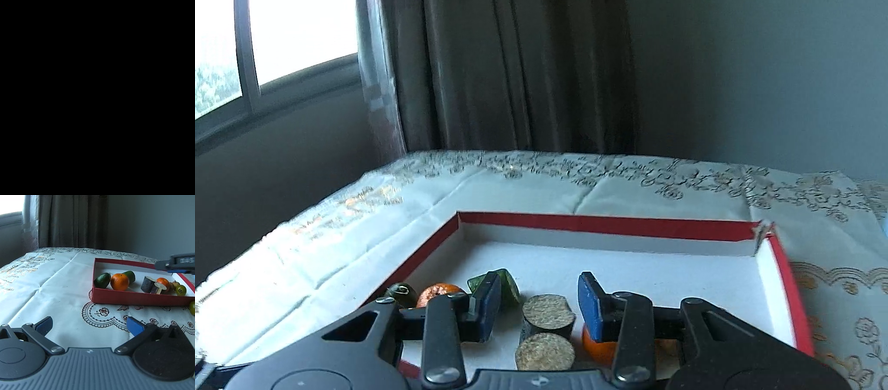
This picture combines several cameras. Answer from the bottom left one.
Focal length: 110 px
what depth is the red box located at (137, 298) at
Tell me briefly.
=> I'd estimate 8.1 inches.
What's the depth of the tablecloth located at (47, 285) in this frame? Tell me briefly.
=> I'd estimate 10.0 inches.
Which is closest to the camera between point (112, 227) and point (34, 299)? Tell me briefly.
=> The nearer one is point (34, 299).
